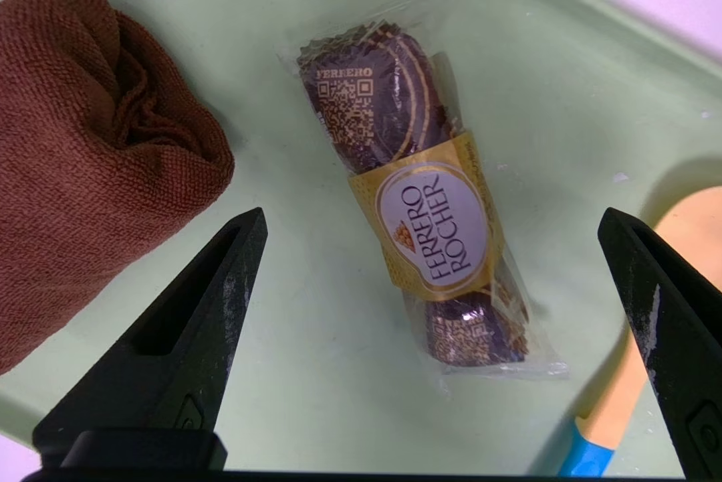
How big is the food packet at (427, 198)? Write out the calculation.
Actual size: about 13.7 cm
Edge pixels: (350, 27), (507, 377)
Size in the image = sqrt((507 - 350)^2 + (377 - 27)^2) = 384 px
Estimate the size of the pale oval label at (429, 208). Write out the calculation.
Actual size: about 3.7 cm
Edge pixels: (401, 168), (476, 275)
Size in the image = sqrt((476 - 401)^2 + (275 - 168)^2) = 131 px
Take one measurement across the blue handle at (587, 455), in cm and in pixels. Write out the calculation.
Actual size: about 1.4 cm
Edge pixels: (570, 451), (609, 462)
Size in the image = sqrt((609 - 570)^2 + (462 - 451)^2) = 41 px
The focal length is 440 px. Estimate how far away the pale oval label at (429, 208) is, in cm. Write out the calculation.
Depth = focal length * actual size / size in the image = 440 * 3.7 / 131 = 12.4 cm
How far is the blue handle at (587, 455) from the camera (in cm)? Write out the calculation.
Depth = focal length * actual size / size in the image = 440 * 1.4 / 41 = 15.0 cm
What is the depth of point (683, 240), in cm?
14.2
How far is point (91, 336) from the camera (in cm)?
19.3
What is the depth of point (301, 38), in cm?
14.5
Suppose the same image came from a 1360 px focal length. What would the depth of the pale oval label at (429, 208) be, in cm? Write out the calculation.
Depth = focal length * actual size / size in the image = 1360 * 3.7 / 131 = 38.4 cm
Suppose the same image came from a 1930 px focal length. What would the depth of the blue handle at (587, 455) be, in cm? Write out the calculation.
Depth = focal length * actual size / size in the image = 1930 * 1.4 / 41 = 65.9 cm
